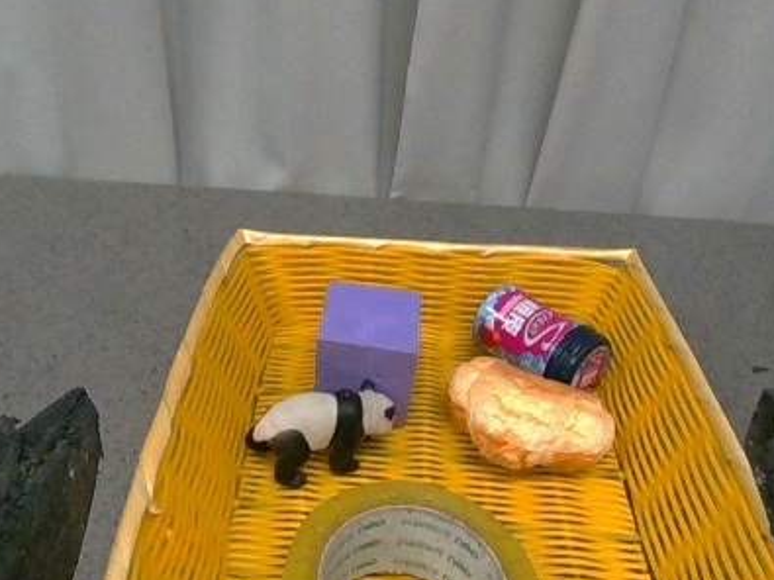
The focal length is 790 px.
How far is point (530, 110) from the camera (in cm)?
68.1
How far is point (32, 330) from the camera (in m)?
0.55
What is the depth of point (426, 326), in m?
0.56
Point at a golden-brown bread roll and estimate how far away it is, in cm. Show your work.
Location: (526, 418)
Edges: (449, 393), (605, 451)
Apparent span = √((605 - 449)² + (451 - 393)²) = 166 px
Physical span ≈ 9.1 cm
Distance from the camera = focal length · physical span / apparent span = 790 · 9.1 / 166 = 43.3 cm
